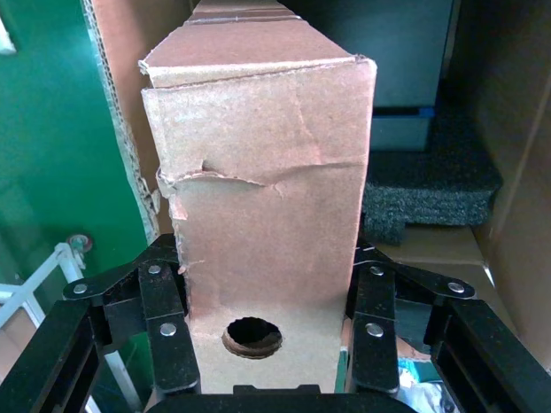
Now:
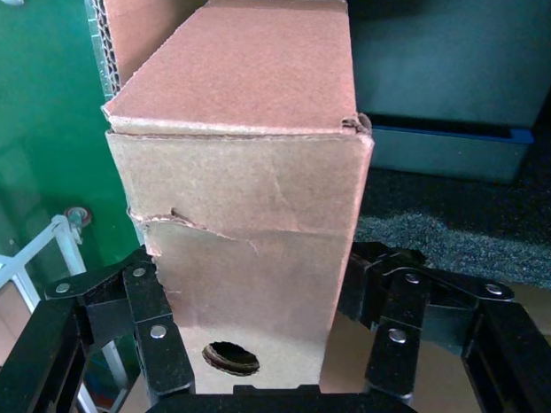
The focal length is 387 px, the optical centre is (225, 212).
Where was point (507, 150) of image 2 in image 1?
[416, 124]
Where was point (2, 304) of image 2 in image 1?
[15, 330]
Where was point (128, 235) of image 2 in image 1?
[129, 254]
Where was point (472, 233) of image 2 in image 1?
[392, 187]
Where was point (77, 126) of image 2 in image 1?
[72, 157]
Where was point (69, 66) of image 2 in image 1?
[60, 104]
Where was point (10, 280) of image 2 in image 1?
[20, 307]
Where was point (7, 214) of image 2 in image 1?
[10, 249]
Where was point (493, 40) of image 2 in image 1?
[391, 42]
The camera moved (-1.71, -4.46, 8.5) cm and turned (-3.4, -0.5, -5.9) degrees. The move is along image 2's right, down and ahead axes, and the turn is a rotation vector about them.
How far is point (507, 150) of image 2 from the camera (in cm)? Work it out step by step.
Match in image 1: (416, 124)
Lens distortion: small
Without the rotation = (416, 124) rotated by (3.4, 0.5, 5.9) degrees = (432, 120)
Shift in x = 432 - 507 = -75 px
Pixels from centre = 432 - 225 = 207 px
Depth = (focal length × move right - pixels from centre × move ahead) / shift = (387 × (-1.71) - 207 × 8.5) / (-75) = (-661.77 - 1759.5) / (-75) = -2421.27 / (-75) = 32.3 cm
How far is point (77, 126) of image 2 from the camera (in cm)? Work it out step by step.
Match in image 1: (72, 157)
Lens distortion: small
Without the rotation = (72, 157) rotated by (3.4, 0.5, 5.9) degrees = (82, 118)
Shift in y = 118 - 126 = -8 px, too small to triangulate
Depth by eye ≈ 129.8 cm
